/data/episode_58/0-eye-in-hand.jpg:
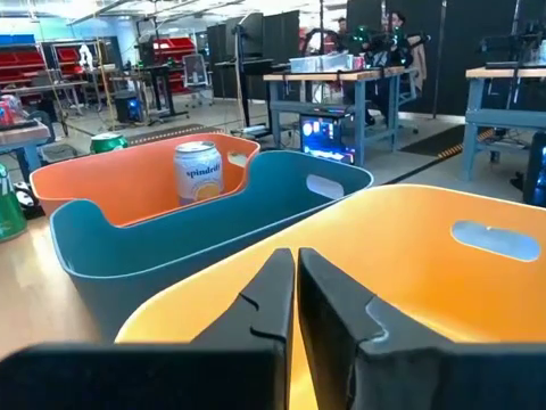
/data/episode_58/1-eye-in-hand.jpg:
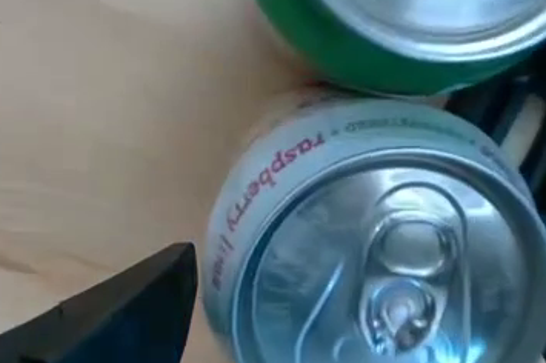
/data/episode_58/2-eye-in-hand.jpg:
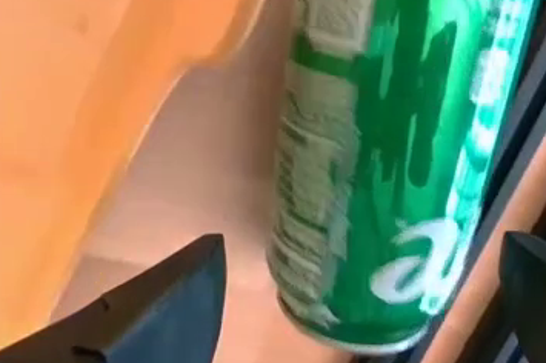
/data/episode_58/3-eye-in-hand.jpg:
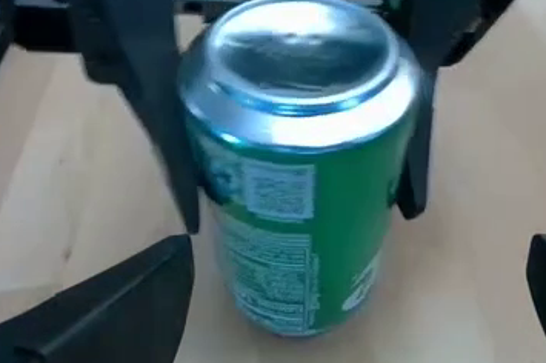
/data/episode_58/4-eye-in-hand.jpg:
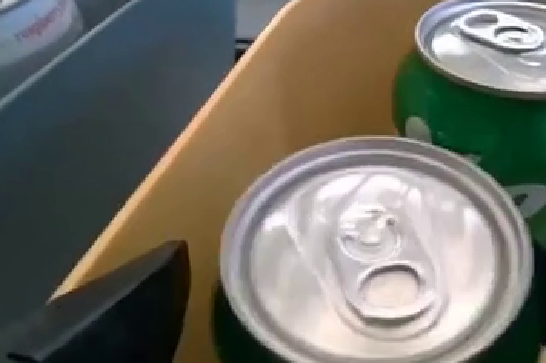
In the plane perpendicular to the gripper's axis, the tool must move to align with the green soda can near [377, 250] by 0.00 meters right and 0.01 meters up.
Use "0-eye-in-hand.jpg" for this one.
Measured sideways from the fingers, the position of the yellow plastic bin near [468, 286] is 0.14 meters right.
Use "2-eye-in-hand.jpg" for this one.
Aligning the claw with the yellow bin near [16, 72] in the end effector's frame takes 0.10 meters left and 0.03 meters up.
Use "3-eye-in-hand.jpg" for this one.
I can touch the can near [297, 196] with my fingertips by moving 0.02 meters left, 0.01 meters up and 0.02 meters forward.
